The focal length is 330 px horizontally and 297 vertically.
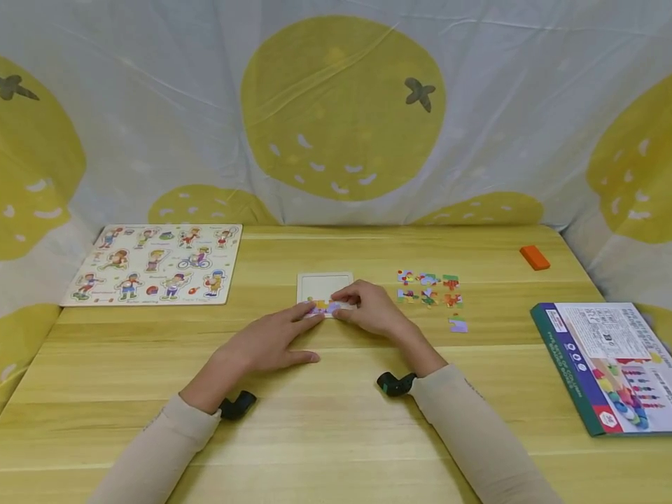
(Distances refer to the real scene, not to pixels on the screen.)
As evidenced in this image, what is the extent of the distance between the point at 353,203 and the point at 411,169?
0.455 feet

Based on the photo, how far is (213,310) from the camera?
1.973 feet

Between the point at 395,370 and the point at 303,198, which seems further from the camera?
the point at 303,198

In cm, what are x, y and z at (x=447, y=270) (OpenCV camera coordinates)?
(22.7, 4.2, 67.0)

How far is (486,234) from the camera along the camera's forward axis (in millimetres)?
734

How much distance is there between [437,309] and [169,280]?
1.677 ft

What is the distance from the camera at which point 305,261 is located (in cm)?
67.3

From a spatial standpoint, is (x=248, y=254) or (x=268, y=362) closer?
(x=268, y=362)

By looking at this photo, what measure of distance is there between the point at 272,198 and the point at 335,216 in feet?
0.46

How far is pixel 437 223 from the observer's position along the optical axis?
0.75 m

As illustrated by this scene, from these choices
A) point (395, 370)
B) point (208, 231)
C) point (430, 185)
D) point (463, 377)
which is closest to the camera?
point (463, 377)

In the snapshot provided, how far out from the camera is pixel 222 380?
423mm

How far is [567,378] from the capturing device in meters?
0.52

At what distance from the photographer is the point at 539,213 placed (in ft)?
2.36

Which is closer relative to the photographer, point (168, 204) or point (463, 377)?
point (463, 377)

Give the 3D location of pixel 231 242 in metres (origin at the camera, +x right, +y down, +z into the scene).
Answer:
(-0.223, -0.023, 0.704)

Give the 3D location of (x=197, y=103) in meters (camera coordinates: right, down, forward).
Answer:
(-0.213, -0.254, 0.510)

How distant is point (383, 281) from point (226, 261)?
0.32 m

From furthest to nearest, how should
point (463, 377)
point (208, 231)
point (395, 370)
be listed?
point (208, 231), point (395, 370), point (463, 377)

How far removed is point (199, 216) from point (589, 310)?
0.78m

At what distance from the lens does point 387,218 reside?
2.359 feet

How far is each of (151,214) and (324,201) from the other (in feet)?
1.23

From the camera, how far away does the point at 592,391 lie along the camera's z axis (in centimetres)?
48.6
